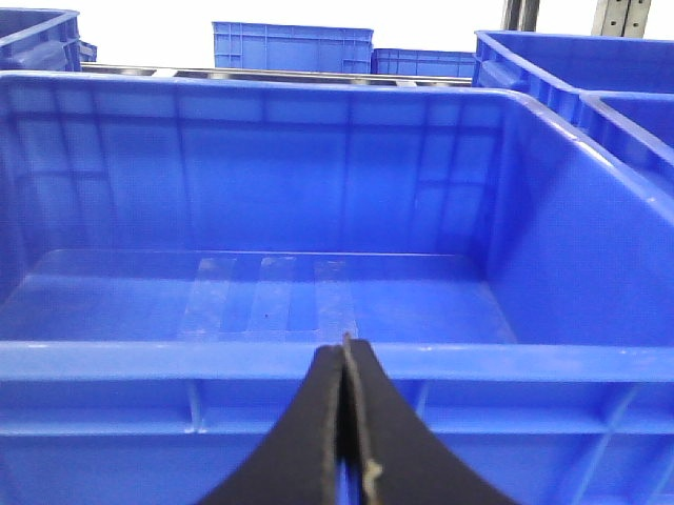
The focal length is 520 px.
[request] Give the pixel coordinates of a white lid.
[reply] No white lid in view.
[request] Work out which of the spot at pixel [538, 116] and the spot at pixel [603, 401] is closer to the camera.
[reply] The spot at pixel [603, 401].
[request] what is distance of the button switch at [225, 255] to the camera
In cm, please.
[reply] No button switch visible.
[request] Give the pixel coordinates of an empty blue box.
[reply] [276, 361]
